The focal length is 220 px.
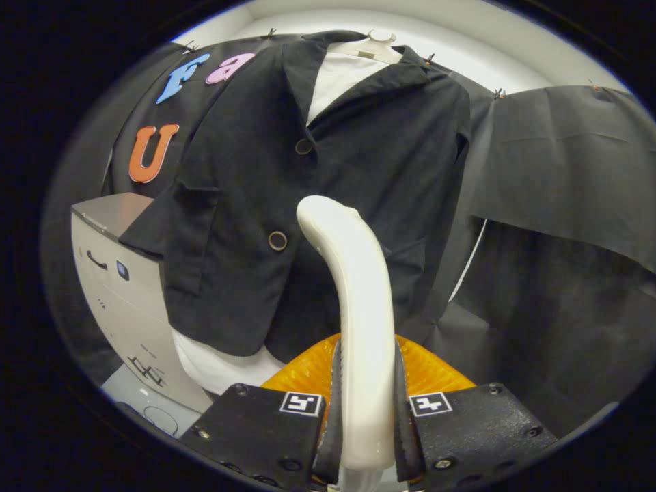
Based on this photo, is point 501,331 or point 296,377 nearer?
point 296,377

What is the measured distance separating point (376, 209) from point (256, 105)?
22.4cm

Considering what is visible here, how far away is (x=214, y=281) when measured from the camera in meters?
0.24

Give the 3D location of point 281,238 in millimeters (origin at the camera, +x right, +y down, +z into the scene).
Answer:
(-52, -9, 239)

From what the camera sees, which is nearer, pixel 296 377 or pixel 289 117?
pixel 296 377

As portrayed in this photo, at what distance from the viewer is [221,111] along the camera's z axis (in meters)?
0.22

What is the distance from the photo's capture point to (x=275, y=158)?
22.8 cm

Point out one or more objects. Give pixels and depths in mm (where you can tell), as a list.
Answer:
- black short-sleeved jacket (339,185): 240 mm
- grey machine cabinet (123,287)
- white shirt hem (223,365): 263 mm
- white hanger (376,42)
- steamer (428,369): 82 mm

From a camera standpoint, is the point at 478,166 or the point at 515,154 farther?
the point at 478,166

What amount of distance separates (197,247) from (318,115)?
0.23 meters

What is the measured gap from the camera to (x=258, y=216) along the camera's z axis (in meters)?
0.24

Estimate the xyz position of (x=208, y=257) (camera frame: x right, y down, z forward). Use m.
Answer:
(-0.147, 0.016, 0.239)

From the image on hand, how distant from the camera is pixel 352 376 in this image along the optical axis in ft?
0.28

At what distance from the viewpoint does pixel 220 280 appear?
0.802 ft

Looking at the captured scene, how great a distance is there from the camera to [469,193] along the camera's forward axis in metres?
0.69

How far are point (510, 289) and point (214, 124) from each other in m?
0.87

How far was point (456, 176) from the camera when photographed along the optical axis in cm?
27.9

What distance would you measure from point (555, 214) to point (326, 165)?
0.58m
